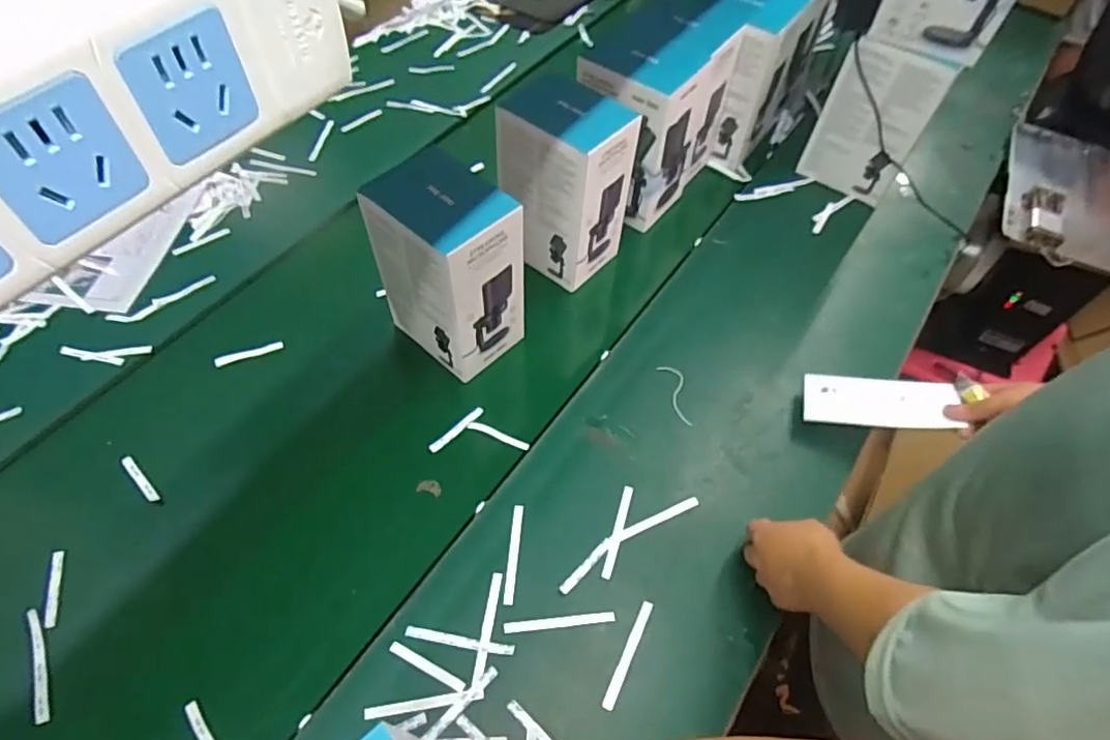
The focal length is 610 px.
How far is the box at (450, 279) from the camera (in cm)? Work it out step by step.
Edge pixels: (423, 149), (487, 367)
True span ≈ 28.3 cm
Span in the image = √((487 - 423)² + (367 - 149)²) = 227 px
Distance from the camera = focal length · true span / span in the image = 610 · 28.3 / 227 = 76.0 cm
